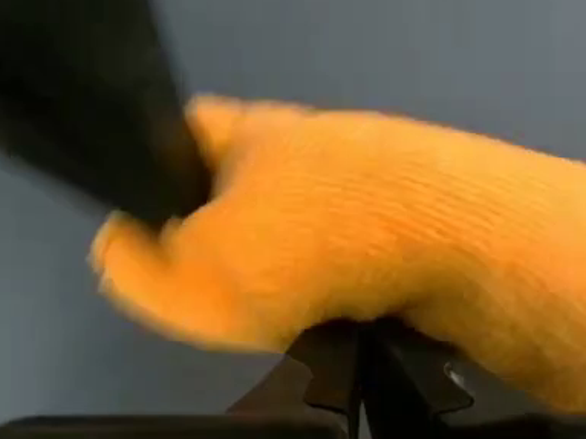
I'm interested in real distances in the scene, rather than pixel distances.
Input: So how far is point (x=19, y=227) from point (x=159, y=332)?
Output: That's roughly 42 mm.
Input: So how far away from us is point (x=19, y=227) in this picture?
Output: Close to 118 mm.
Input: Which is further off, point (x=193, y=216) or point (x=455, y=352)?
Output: My answer is point (x=193, y=216).
